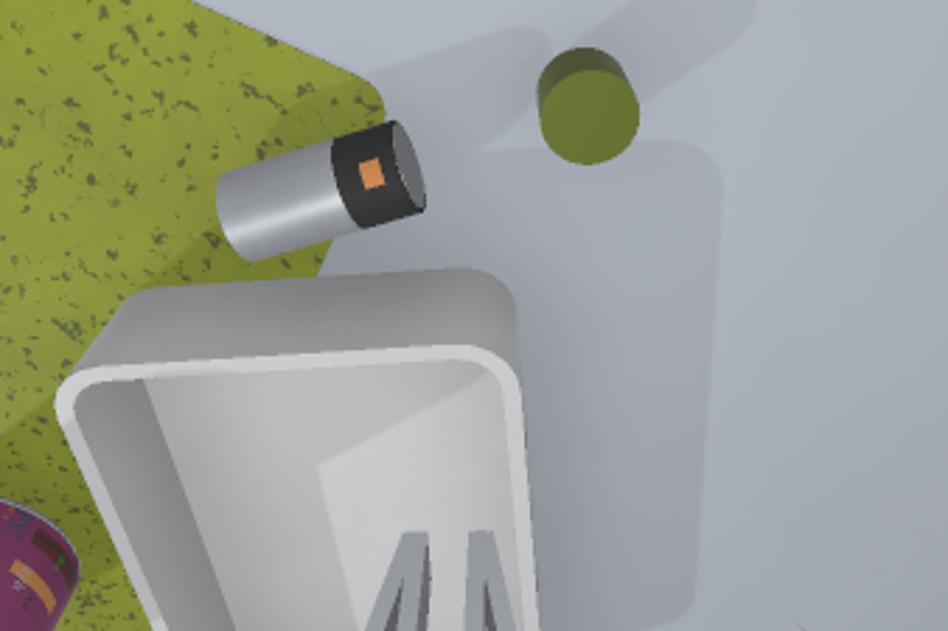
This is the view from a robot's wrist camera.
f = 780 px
Prompt: how much further does the gripper need to advance to be level with the cap
A) 5.4 centimeters B) 10.1 centimeters C) 2.9 centimeters
Response: B

Prompt: Is the gripper pointing at the cap tightly enough, meaning within 3 centimeters?
A) No B) Yes
Response: A

Prompt: What's the lateral misalignment of the tray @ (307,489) relative to the jaws?
A) 6.2 centimeters to the left B) 6.2 centimeters to the right
Response: A

Prompt: sideways move needed to align with the battery @ (321,192)?
A) 3.8 centimeters to the left B) 3.8 centimeters to the right
Response: A

Prompt: fingertips to the battery @ (321,192), forward component along the tool axis only?
A) 20.2 centimeters B) 9.6 centimeters
Response: B

